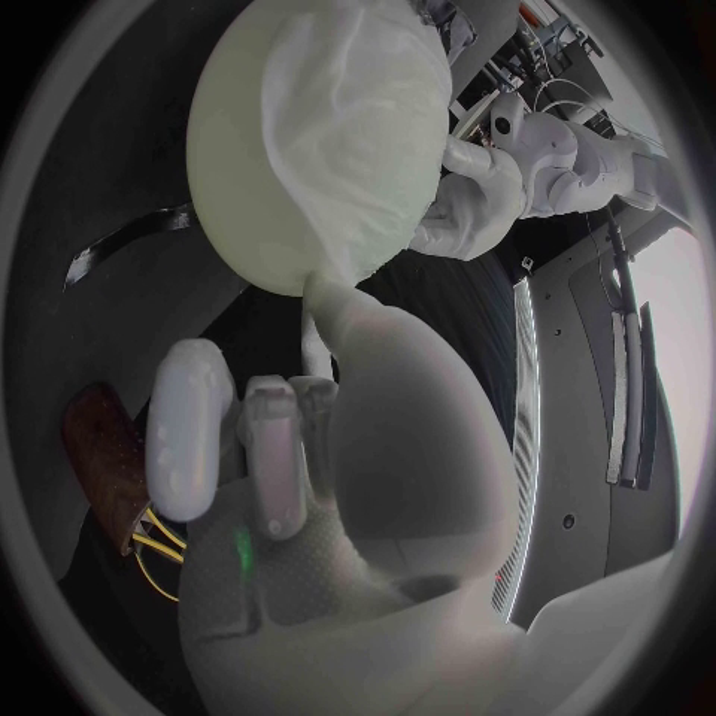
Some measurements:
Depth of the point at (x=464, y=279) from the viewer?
That's 136.3 cm.

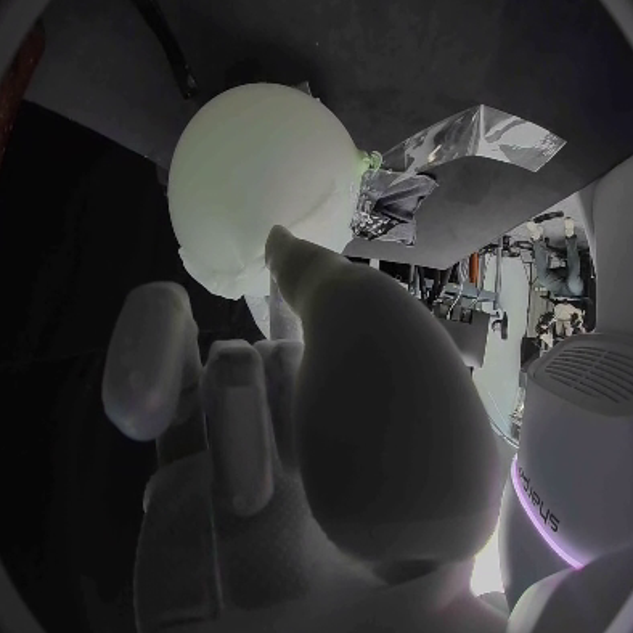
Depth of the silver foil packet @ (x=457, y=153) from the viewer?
That's 18.0 cm.

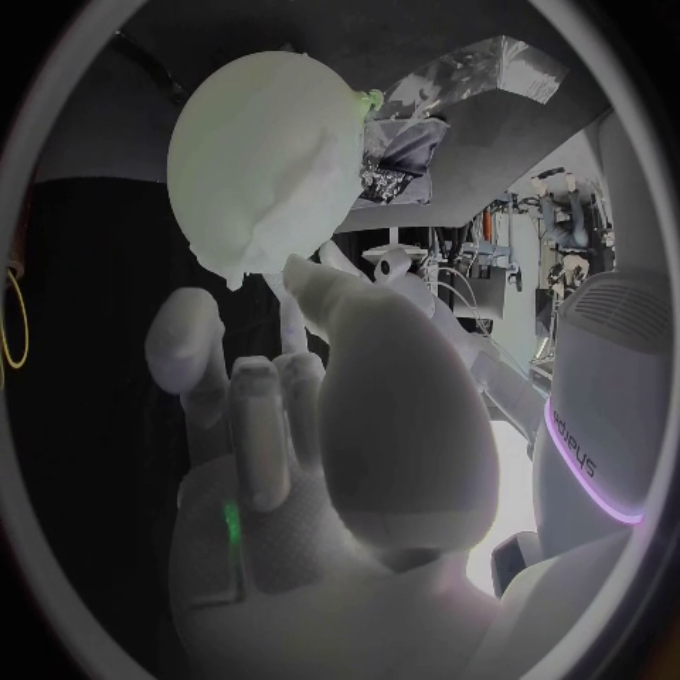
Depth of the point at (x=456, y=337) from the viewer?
That's 35.5 cm.

